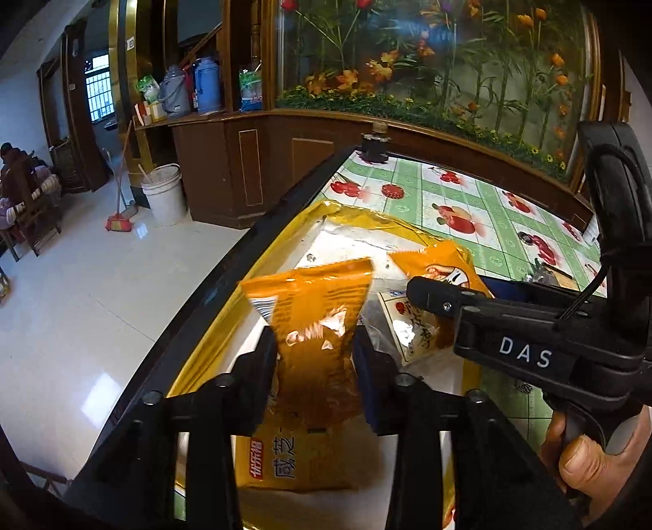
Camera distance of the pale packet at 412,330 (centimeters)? 16.3 cm
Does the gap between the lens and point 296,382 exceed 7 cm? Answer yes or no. yes
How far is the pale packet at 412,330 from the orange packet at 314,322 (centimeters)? 9.0 cm
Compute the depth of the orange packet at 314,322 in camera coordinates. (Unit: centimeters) 10.9 cm
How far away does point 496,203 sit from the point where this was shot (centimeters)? 42.3 cm
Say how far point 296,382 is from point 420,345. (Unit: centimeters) 10.1 cm
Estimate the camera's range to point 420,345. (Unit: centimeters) 16.0 cm
